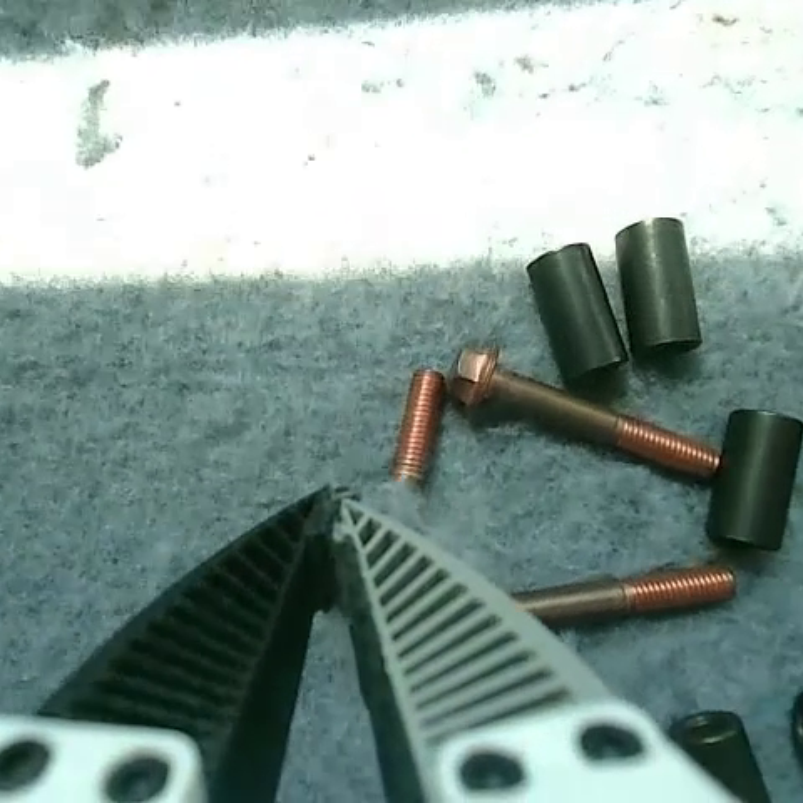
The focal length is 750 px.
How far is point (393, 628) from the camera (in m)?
0.098
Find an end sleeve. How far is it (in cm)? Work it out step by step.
Location: (756, 479)
Opposite edges: (741, 544), (767, 411)
Apparent size = sqrt((767 - 741)^2 + (544 - 411)^2) = 136 px
Real size: about 3.4 cm
Depth = focal length * real size / apparent size = 750 * 3.4 / 136 = 18.8 cm
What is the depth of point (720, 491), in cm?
19.6
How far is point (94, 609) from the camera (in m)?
0.210
